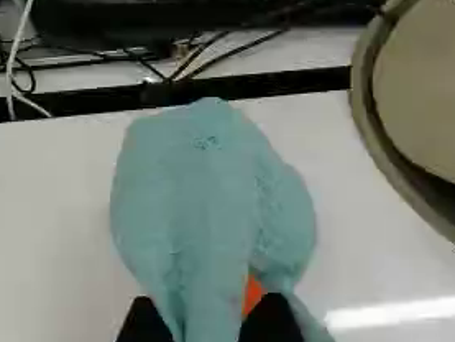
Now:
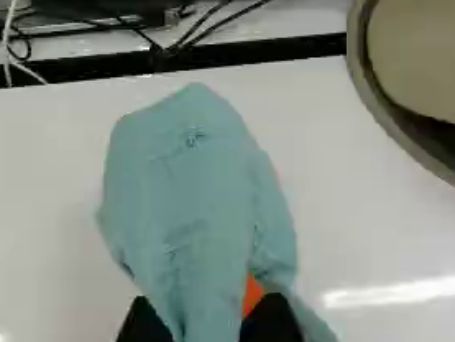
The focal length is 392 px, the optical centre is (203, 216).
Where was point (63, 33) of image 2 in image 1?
[68, 65]
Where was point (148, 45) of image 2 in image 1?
[155, 77]
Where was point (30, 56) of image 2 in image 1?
[34, 89]
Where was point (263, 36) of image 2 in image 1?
[269, 69]
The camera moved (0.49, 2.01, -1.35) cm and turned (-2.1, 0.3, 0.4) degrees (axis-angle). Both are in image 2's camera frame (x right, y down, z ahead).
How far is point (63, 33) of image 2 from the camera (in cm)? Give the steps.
Match in image 1: (68, 65)
Lens distortion: small
Corrected for the turn = (68, 65) rotated by (2.1, -0.3, -0.4) degrees = (63, 49)
Parallax in y = 49 - 33 = 16 px
Pixels from centre = 49 - 216 = -167 px
Depth = (focal length · move down - pixels from centre · move ahead) / parallax = (392 · 2.01 - (-167) · (-1.35)) / 16 = (787.92 - 225.45) / 16 = 562.47 / 16 = 35.2 cm
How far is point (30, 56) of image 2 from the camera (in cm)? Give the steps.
Match in image 1: (34, 89)
Lens distortion: small
Corrected for the turn = (34, 89) rotated by (2.1, -0.3, -0.4) degrees = (28, 74)
Parallax in y = 74 - 56 = 18 px
Pixels from centre = 74 - 216 = -142 px
Depth = (focal length · move down - pixels from centre · move ahead) / parallax = (392 · 2.01 - (-142) · (-1.35)) / 18 = (787.92 - 191.7) / 18 = 596.22 / 18 = 33.1 cm
